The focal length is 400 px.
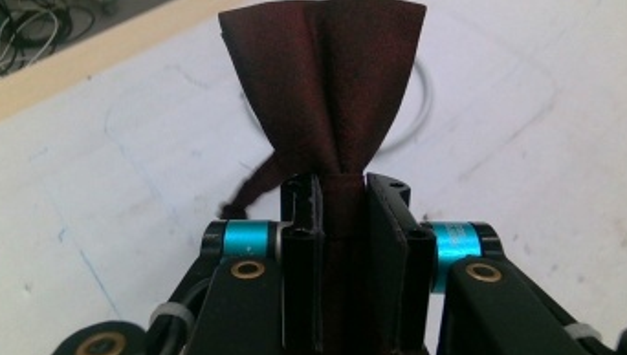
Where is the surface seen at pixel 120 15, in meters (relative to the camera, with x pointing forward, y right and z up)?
(1.392, -0.682, 0.571)

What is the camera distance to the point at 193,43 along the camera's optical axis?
0.323m

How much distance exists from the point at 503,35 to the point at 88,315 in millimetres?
358

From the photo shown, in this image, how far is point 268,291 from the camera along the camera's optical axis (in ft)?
0.204

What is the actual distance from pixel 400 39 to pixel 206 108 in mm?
214

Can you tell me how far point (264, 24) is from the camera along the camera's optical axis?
0.093 metres

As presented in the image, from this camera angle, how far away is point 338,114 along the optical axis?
3.69 inches

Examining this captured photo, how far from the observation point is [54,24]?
1.336 meters

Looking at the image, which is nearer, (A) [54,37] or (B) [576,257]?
(B) [576,257]

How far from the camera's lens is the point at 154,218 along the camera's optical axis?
0.237 m

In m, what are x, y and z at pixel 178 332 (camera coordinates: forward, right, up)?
(0.060, -0.021, -0.024)

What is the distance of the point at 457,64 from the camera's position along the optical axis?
313 millimetres

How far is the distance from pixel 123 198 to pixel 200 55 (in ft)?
0.437

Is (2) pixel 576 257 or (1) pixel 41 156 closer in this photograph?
(2) pixel 576 257

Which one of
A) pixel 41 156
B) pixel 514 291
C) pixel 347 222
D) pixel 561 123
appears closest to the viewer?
pixel 514 291

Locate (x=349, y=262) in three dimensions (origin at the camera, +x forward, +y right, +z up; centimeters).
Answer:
(9.3, 0.8, -2.0)

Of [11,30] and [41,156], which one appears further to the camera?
[11,30]

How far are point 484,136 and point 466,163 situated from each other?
0.029 m

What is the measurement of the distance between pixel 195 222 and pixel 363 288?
0.542ft

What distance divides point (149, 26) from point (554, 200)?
35.3 cm

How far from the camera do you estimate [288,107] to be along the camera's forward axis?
93 millimetres

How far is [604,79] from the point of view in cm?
30.7

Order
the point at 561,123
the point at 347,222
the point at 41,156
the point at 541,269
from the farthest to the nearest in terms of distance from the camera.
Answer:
the point at 561,123, the point at 41,156, the point at 541,269, the point at 347,222
